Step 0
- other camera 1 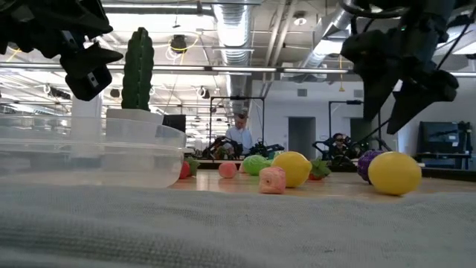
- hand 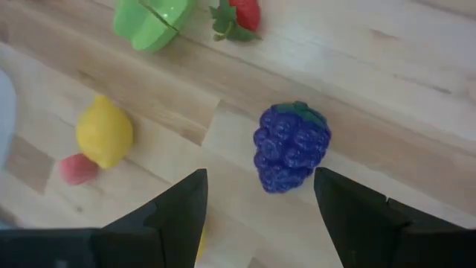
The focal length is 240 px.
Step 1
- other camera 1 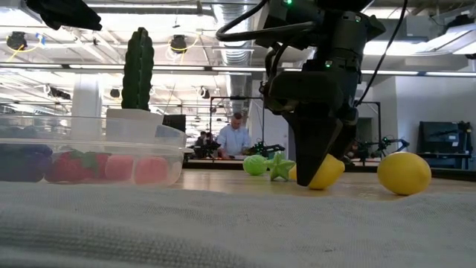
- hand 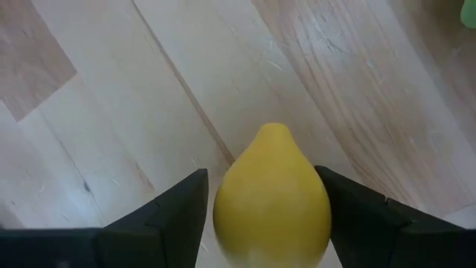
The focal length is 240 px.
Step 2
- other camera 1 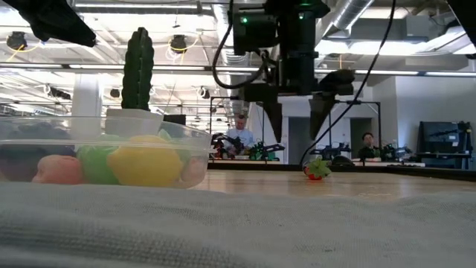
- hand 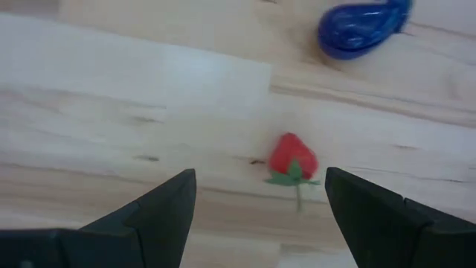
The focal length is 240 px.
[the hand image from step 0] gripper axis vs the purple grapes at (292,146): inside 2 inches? yes
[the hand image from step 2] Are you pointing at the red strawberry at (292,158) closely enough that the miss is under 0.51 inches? no
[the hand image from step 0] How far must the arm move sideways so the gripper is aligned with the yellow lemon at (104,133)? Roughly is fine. 5 inches left, approximately.
